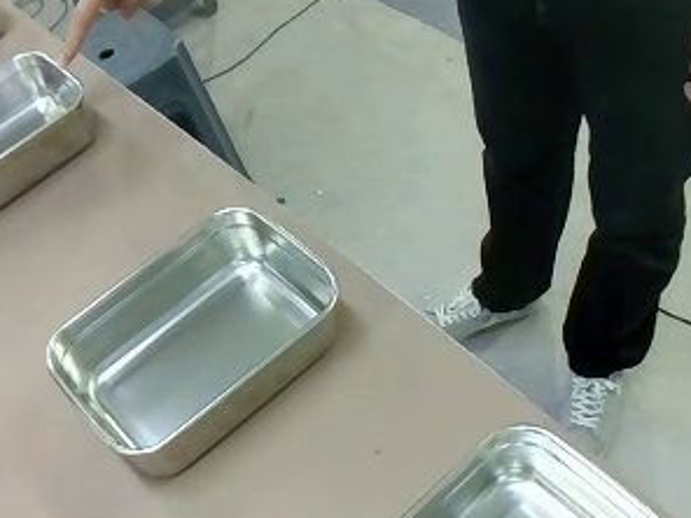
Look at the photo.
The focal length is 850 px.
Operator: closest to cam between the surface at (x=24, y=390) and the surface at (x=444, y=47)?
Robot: surface at (x=24, y=390)
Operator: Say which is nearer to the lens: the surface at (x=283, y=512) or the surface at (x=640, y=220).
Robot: surface at (x=283, y=512)
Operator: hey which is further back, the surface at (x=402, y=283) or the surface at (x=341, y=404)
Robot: surface at (x=402, y=283)
